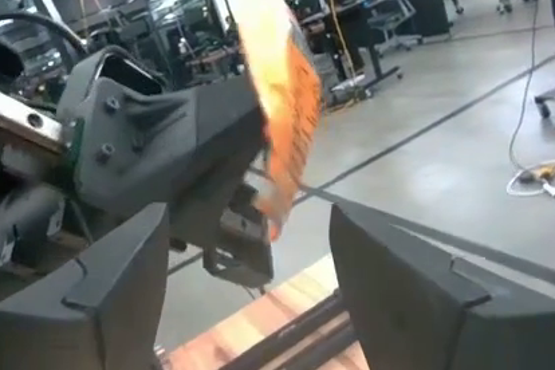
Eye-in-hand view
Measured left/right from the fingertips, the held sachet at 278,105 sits 0.8 cm right.
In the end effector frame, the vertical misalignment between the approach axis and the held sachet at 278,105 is 2.3 cm up.
